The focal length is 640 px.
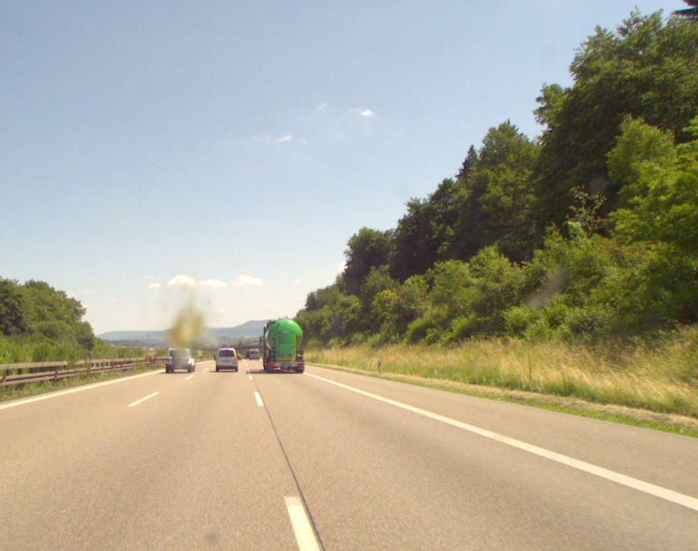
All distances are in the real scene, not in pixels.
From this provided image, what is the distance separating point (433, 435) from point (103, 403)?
1048cm

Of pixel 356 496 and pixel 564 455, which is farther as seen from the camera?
pixel 564 455

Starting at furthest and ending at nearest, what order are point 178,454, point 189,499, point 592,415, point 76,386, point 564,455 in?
point 76,386 → point 592,415 → point 564,455 → point 178,454 → point 189,499

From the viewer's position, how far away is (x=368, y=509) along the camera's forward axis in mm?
5898

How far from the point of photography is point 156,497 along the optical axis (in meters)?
6.03

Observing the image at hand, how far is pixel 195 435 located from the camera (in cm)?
1080

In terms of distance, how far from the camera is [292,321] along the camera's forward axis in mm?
43956

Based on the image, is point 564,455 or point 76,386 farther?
point 76,386

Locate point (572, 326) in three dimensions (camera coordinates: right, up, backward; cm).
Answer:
(871, -220, -2860)

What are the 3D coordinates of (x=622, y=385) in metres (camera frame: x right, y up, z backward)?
(6.97, -2.99, -18.68)

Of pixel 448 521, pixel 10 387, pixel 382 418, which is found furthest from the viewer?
pixel 10 387

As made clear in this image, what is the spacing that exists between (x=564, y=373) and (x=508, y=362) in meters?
4.87

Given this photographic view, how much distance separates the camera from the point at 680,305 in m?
22.9

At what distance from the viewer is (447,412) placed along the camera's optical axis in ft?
50.8

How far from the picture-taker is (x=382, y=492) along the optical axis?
6.63 meters

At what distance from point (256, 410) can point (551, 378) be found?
11243 millimetres

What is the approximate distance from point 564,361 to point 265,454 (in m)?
17.3

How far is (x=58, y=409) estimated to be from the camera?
1542 centimetres

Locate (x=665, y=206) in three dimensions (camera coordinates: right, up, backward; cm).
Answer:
(1092, 224, -2643)

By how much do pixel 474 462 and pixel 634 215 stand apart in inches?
811

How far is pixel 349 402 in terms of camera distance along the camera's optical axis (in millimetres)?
18159

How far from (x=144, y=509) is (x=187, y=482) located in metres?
1.36

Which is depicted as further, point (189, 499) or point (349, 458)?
point (349, 458)
